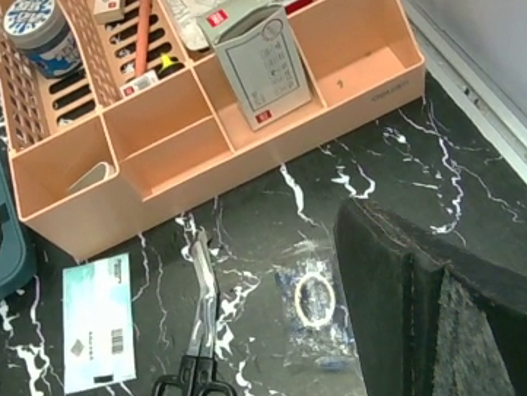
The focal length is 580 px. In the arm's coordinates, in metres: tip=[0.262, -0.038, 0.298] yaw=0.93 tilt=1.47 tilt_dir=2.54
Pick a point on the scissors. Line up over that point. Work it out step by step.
Scissors: pixel (194, 382)
Going straight down, the gripper lands at: (329, 394)
Offset right in the image ≈ -0.093 m
Offset up in the image ≈ 0.014 m
Image right, in the arm's axes = (cos(yaw), sin(yaw)) = (cos(0.93), sin(0.93)) = (0.598, 0.802)
Image up, in the arm's axes = (-sin(yaw), cos(yaw)) = (-0.802, 0.598)
Move = offset right * image right + offset up * image up = -0.093 * (0.598, 0.802) + 0.014 * (-0.802, 0.598) = (-0.067, -0.066) m
Goal = tip + move = (0.262, -0.038) + (-0.067, -0.066) = (0.195, -0.104) m
Length of the move = sqrt((-0.067)^2 + (-0.066)^2) = 0.094 m
Lined up already (within 0.02 m)? 0.094 >= 0.02, so no
